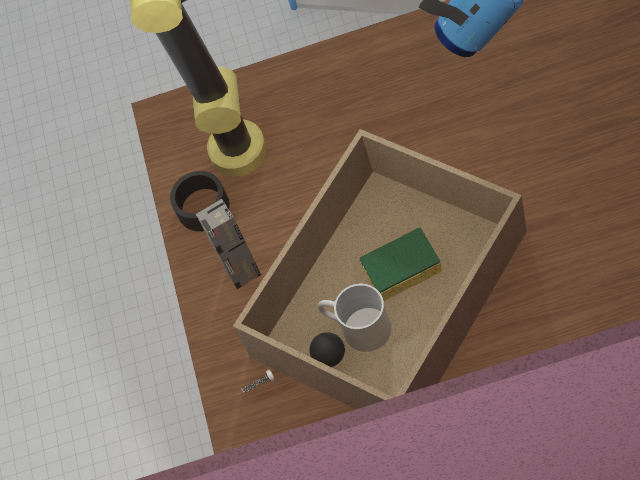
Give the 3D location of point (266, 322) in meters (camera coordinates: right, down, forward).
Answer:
(-0.087, 0.134, 2.484)

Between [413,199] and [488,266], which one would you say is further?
[413,199]

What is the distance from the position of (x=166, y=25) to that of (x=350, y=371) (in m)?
0.62

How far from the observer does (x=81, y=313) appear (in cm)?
349.0

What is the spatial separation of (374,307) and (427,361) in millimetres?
195

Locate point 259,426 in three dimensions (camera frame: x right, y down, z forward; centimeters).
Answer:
(-9.7, 29.8, 244.3)

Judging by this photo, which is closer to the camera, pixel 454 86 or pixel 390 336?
pixel 390 336

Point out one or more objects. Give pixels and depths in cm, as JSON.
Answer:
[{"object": "ball", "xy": [327, 349], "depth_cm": 242.1}, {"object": "jar", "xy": [475, 24], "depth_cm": 238.0}]

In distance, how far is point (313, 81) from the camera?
274.2 cm

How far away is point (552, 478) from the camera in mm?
2088

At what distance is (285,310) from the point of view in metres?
2.53

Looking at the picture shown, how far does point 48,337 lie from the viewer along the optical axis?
11.403ft

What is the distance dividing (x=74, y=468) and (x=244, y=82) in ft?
3.37

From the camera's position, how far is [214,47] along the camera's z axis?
3780 mm

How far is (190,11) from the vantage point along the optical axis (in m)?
3.85

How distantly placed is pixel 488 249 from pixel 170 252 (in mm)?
575

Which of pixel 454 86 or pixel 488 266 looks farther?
pixel 454 86

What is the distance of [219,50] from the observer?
377.2cm
